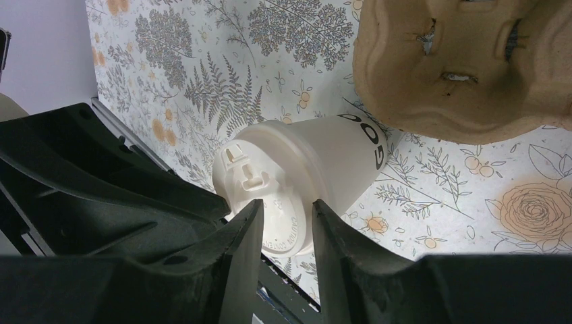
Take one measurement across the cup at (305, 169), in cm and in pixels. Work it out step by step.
True size ≈ 7.4 cm
Endpoints: (265, 121), (341, 213)
Size in the image = sqrt((341 - 265)^2 + (213 - 121)^2) = 119 px
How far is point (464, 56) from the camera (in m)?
0.181
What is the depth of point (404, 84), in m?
0.191
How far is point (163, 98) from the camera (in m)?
0.456
